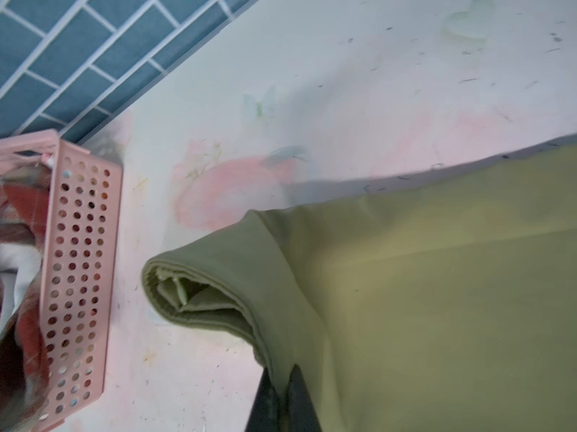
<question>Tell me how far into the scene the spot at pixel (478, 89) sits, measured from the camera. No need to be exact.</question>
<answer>The depth is 212 millimeters.</answer>
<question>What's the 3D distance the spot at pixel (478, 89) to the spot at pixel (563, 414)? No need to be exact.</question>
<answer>I get 223 millimeters.</answer>
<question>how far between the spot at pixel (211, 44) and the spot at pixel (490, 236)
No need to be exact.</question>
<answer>It comes to 353 millimeters.</answer>
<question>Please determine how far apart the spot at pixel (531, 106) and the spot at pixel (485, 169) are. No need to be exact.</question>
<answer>Roughly 52 millimeters.</answer>
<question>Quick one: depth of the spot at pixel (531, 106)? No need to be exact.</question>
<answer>198 millimeters or so.</answer>
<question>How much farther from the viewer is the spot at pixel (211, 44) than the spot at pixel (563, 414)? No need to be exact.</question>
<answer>The spot at pixel (211, 44) is 166 millimeters farther back.</answer>
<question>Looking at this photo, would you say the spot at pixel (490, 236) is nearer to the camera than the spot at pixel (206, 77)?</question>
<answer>yes</answer>
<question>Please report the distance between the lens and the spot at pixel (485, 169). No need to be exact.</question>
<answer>202 millimeters, roughly.</answer>
